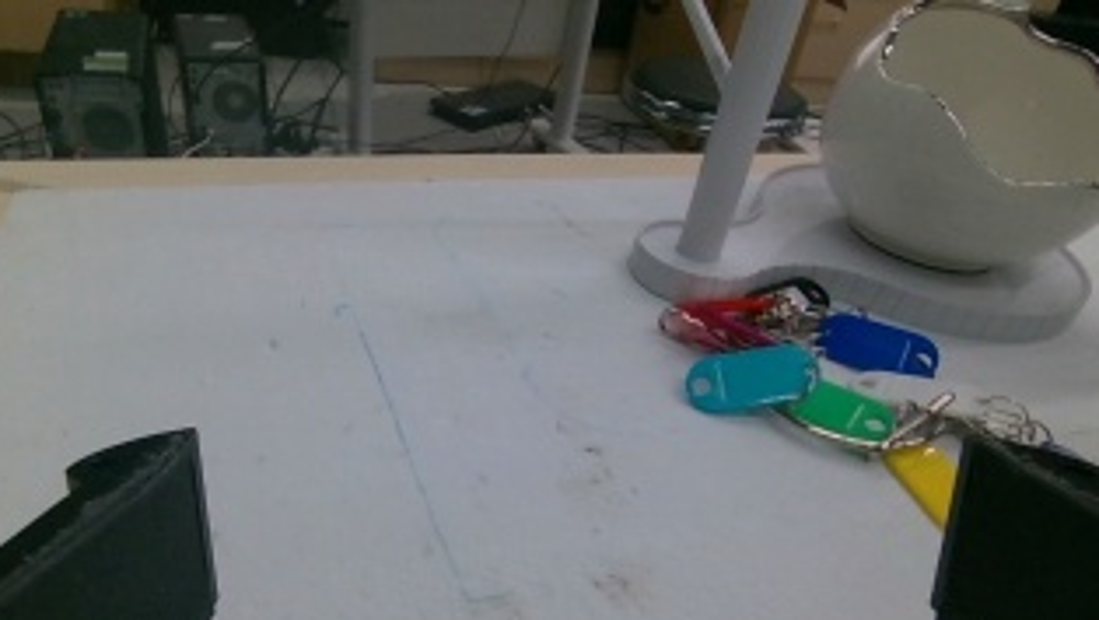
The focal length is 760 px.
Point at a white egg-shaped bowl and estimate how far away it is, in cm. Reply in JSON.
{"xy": [932, 180], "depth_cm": 32.7}
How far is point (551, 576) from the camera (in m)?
0.214
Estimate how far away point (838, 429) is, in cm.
27.2
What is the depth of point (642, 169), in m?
0.501
